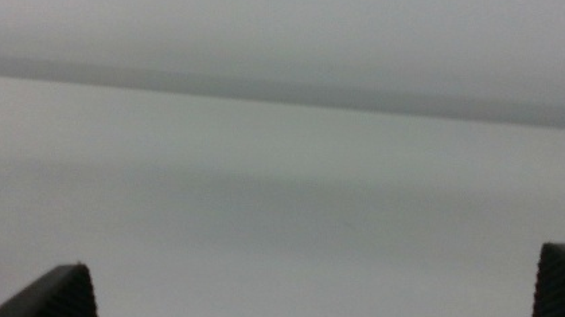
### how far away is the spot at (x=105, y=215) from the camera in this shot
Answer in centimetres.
Maybe 49.5 cm.

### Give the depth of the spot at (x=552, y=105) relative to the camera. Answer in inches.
Maybe 25.4 in.

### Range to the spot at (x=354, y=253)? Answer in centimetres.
Around 47.8 cm.

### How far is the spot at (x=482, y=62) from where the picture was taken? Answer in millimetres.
Roughly 613 mm from the viewpoint.

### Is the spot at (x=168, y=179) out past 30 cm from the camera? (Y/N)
Y

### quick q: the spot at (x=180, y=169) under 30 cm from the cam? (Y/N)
N

